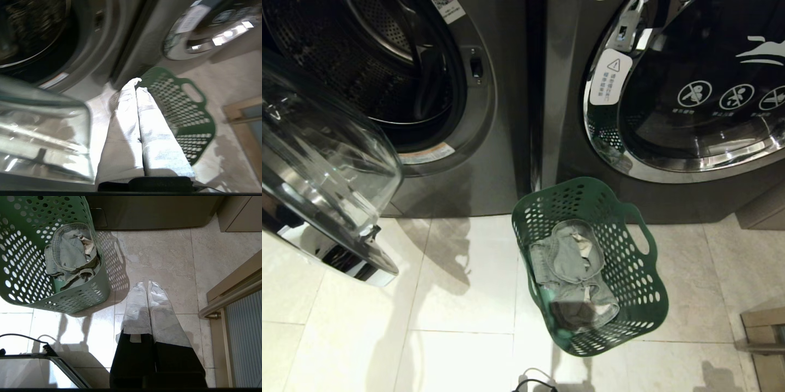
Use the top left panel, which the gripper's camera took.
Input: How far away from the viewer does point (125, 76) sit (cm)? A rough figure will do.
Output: 71 centimeters
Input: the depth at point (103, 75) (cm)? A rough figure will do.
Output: 61 centimeters
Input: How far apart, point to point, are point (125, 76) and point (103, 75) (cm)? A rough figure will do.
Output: 12 centimeters
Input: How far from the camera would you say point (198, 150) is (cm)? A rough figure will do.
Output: 74 centimeters
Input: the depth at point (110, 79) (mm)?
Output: 701 millimeters
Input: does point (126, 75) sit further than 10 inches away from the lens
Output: Yes
